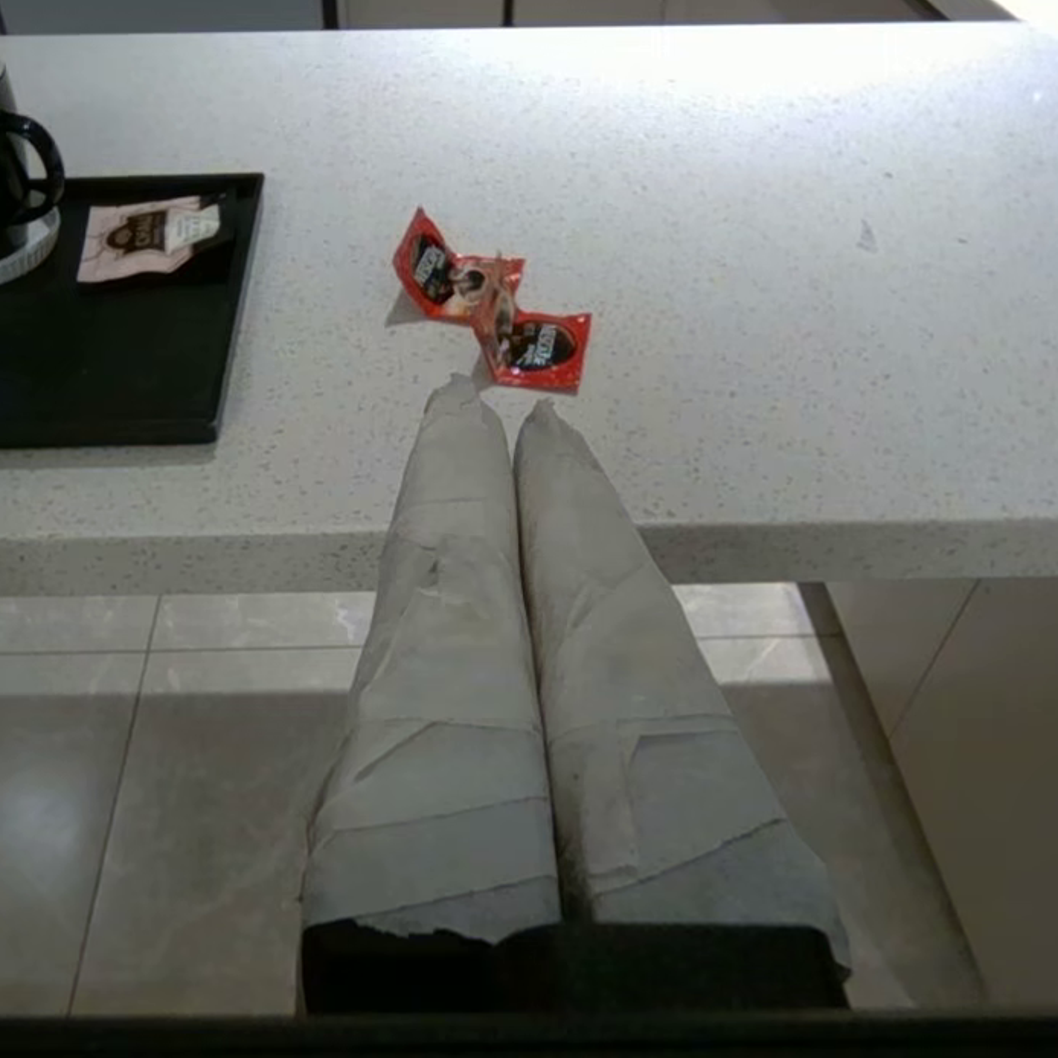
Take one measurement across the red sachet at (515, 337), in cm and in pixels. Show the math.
Real span: about 5.6 cm
Endpoints: (474, 331), (585, 349)
Apparent span = sqrt((585 - 474)^2 + (349 - 331)^2) = 112 px
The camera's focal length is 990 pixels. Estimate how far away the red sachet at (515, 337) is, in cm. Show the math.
Depth = focal length * real span / apparent span = 990 * 5.6 / 112 = 49.5 cm
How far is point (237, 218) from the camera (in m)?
0.571
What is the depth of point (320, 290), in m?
0.533
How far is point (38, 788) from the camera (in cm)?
135.0
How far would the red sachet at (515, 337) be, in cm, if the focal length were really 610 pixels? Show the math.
Depth = focal length * real span / apparent span = 610 * 5.6 / 112 = 30.5 cm
